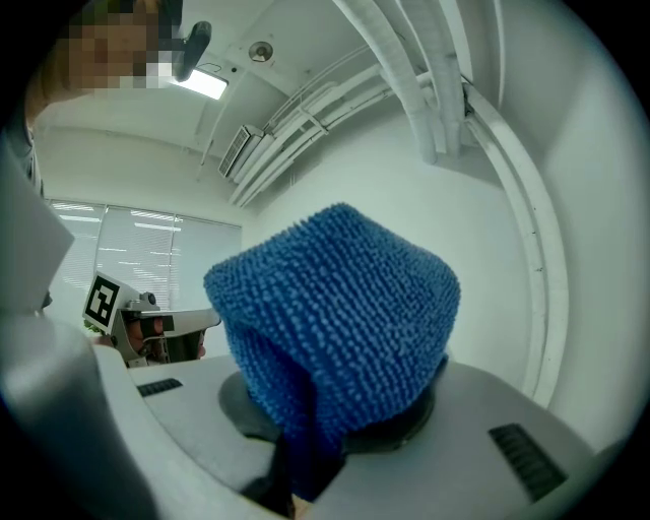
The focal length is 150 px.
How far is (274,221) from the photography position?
219.2 cm

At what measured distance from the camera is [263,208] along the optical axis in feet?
8.102

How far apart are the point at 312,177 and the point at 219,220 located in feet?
5.228

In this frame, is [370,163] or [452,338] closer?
[452,338]

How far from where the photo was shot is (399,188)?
109.2 centimetres

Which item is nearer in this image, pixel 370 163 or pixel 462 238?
pixel 462 238

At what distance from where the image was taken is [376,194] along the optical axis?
47.93 inches

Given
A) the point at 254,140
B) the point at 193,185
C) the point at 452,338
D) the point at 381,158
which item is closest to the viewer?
the point at 452,338

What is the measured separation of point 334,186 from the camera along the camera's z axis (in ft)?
4.966

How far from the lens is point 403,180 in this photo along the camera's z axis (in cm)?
107.0

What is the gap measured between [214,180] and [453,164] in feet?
10.248

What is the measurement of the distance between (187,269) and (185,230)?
56.0 centimetres

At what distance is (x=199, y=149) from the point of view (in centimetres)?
171.7

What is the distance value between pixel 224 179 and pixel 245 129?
1.294 m

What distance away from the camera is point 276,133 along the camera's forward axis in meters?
1.387

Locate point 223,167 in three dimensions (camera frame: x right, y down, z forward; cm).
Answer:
(-140.0, -124.5, 168.7)

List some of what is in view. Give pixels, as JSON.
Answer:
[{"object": "blue cloth", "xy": [334, 315]}]

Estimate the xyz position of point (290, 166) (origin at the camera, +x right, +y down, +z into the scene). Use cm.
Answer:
(-53.2, -138.6, 207.8)
